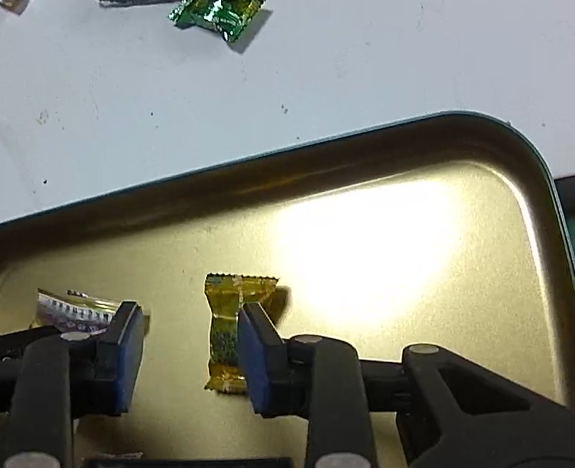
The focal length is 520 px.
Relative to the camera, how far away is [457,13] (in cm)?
25.6

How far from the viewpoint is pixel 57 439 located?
0.196 ft

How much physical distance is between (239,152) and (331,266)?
0.264 feet

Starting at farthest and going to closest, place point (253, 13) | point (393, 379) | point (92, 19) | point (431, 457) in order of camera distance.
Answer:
1. point (92, 19)
2. point (253, 13)
3. point (393, 379)
4. point (431, 457)

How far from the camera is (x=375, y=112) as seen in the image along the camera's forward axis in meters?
0.255

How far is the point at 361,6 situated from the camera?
0.902 feet

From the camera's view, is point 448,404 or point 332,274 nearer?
point 448,404

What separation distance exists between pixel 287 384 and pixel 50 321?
0.209m

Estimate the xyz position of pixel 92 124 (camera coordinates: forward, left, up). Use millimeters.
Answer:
(305, 119, 67)

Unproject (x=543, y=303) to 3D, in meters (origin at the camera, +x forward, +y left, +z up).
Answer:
(0.196, -0.104, -0.029)

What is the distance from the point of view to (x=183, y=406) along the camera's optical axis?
23.3cm

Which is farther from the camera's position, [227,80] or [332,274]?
[227,80]

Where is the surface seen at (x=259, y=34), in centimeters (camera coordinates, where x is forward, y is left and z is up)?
(28.9, 1.4, 11.3)

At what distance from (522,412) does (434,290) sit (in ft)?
0.476

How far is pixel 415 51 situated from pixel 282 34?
7.6 centimetres

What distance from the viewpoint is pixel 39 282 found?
0.275 m

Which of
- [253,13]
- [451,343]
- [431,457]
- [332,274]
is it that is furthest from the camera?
[253,13]

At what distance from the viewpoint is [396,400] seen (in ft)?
0.304

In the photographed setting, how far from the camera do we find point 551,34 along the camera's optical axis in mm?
237

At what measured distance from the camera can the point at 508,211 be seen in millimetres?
210

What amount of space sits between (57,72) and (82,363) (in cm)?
29.7

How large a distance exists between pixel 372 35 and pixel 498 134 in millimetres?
105

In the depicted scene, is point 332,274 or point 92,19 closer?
point 332,274
